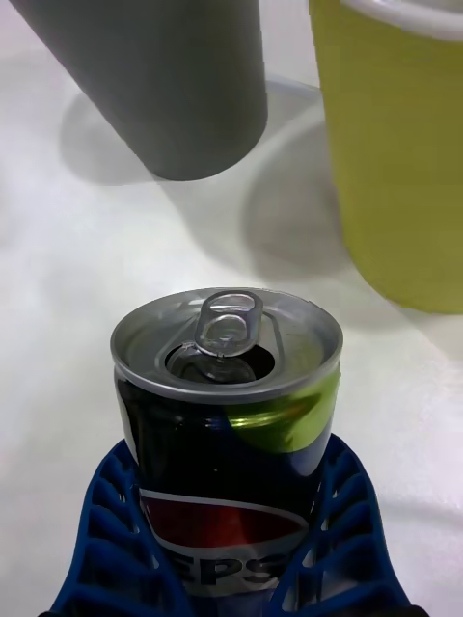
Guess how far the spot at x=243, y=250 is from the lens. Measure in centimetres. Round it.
Approximately 35 centimetres.
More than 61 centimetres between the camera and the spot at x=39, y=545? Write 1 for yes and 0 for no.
0
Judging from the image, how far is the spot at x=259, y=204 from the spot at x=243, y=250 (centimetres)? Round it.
Approximately 5 centimetres.
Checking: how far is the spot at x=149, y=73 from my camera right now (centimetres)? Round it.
Approximately 28 centimetres.
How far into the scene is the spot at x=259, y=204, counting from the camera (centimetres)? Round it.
Approximately 36 centimetres.
